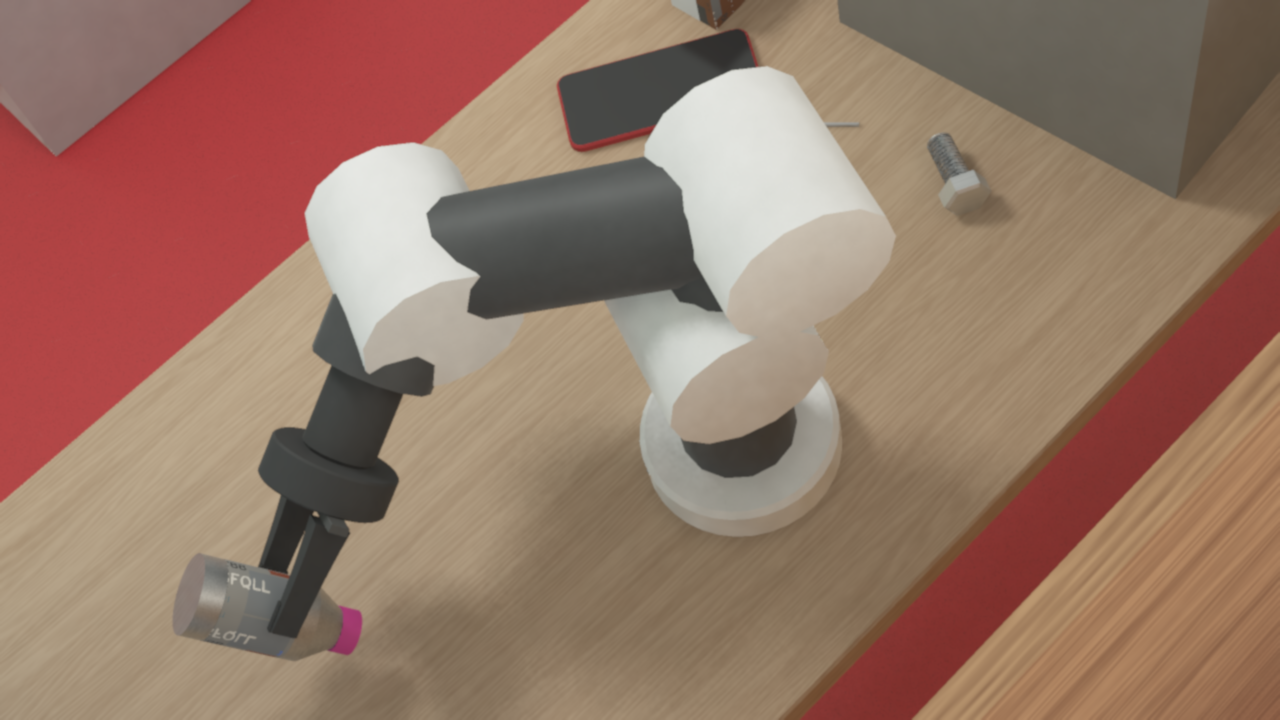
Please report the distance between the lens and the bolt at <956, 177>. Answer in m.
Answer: about 1.25 m
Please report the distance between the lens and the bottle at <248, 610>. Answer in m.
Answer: about 1.08 m
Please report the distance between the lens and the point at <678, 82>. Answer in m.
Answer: about 1.36 m
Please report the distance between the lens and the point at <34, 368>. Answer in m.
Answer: about 2.20 m
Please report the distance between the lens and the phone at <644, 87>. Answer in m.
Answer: about 1.36 m
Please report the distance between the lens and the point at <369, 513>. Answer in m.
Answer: about 1.08 m
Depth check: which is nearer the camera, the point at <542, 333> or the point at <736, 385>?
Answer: the point at <736, 385>
